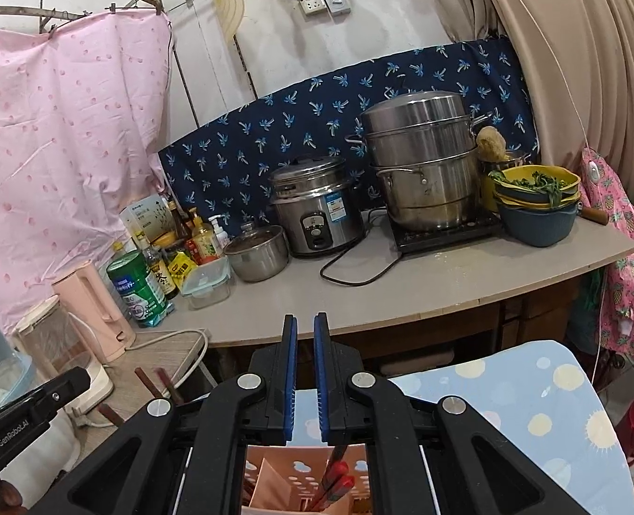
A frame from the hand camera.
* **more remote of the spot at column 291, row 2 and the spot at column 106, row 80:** The spot at column 291, row 2
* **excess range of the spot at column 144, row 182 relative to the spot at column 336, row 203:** 210 mm
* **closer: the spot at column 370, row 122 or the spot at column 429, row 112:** The spot at column 429, row 112
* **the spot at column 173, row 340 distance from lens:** 594 mm
